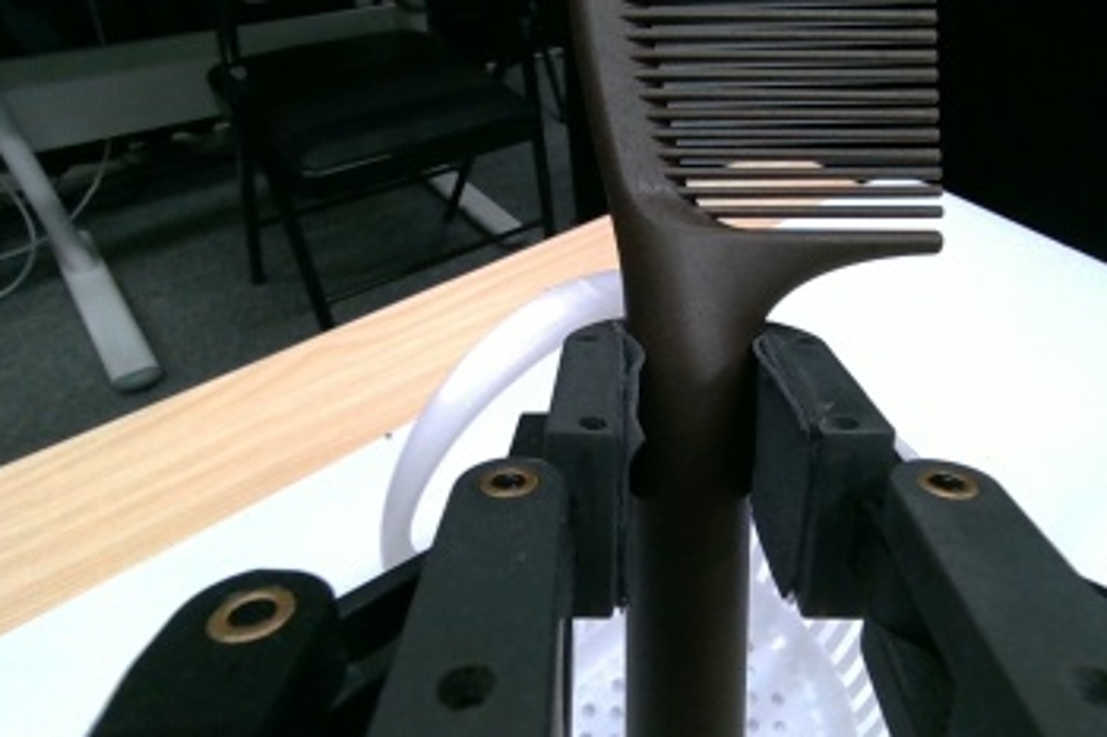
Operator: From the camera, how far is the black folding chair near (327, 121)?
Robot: 950 millimetres
